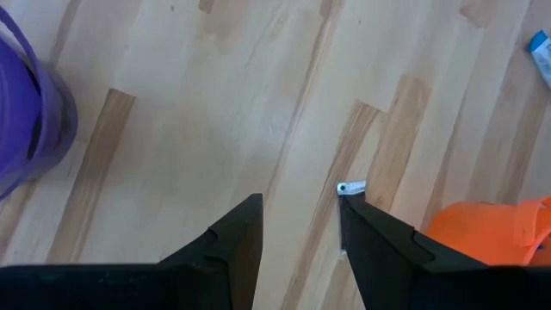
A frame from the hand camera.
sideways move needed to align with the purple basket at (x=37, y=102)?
left 15.4 centimeters

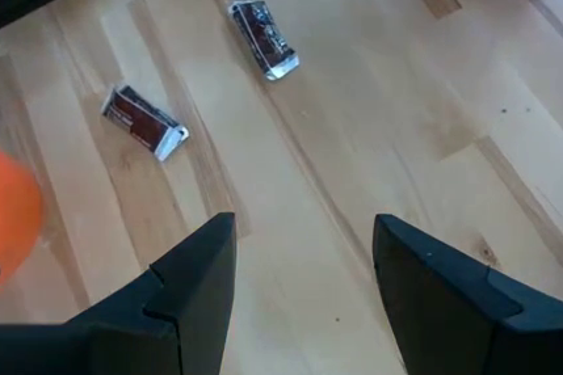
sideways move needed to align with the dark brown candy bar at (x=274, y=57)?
left 1.1 centimeters

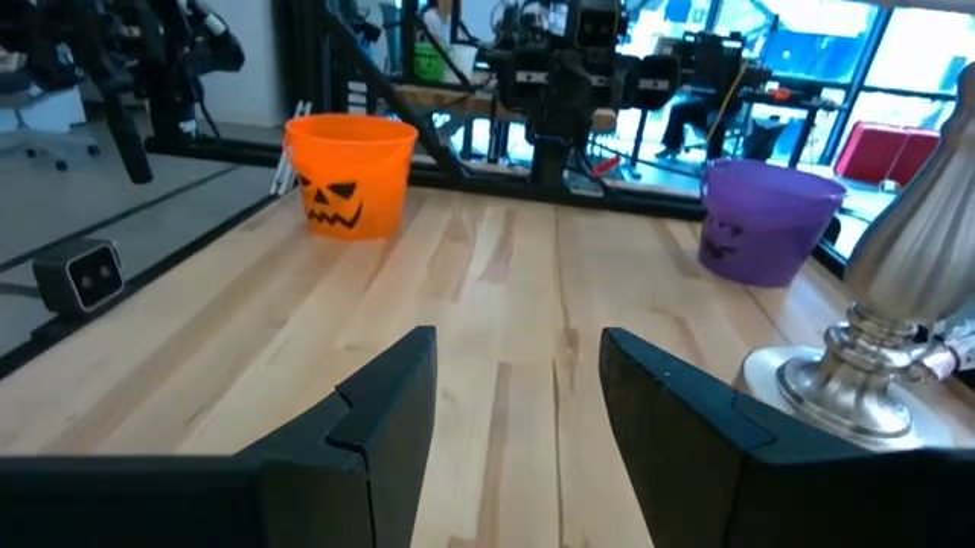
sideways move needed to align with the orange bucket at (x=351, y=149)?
left 14.8 centimeters

